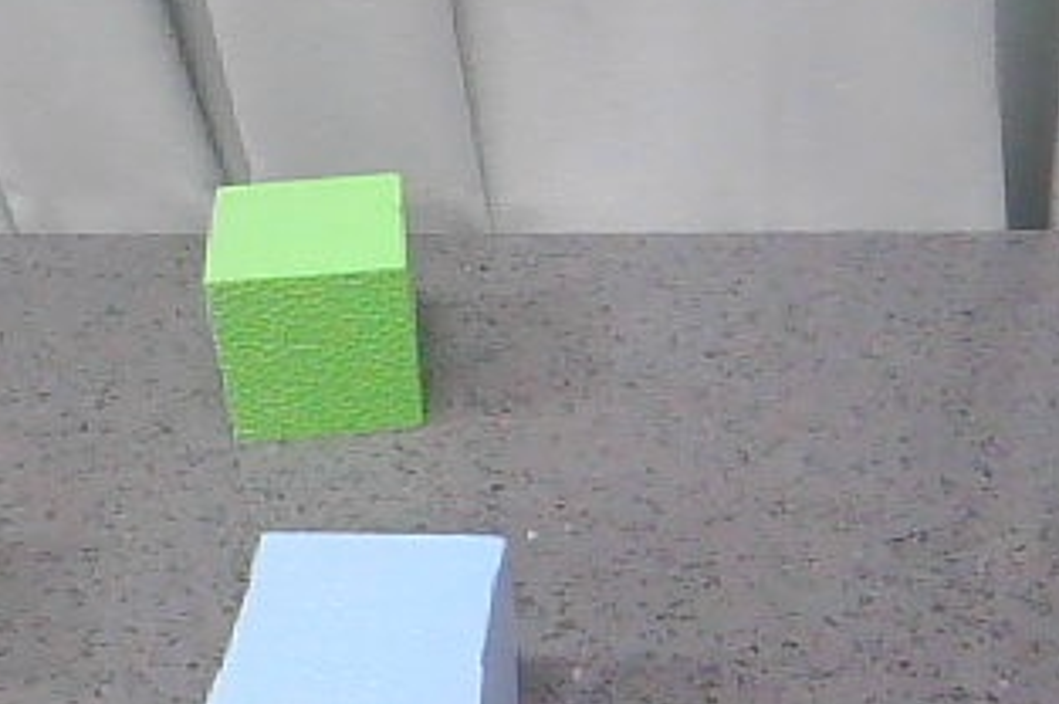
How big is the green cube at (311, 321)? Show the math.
Actual size ~ 8.3 cm
Edge pixels: (299, 180), (322, 432)
Apparent size = sqrt((322 - 299)**2 + (432 - 180)**2) = 253 px
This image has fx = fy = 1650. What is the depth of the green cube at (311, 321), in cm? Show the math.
Depth = focal length * actual size / apparent size = 1650 * 8.3 / 253 = 54.1 cm
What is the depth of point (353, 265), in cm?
50.3
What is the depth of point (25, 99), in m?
0.611
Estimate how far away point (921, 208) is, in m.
0.629
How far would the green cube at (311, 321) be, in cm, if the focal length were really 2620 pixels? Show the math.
Depth = focal length * actual size / apparent size = 2620 * 8.3 / 253 = 86.0 cm
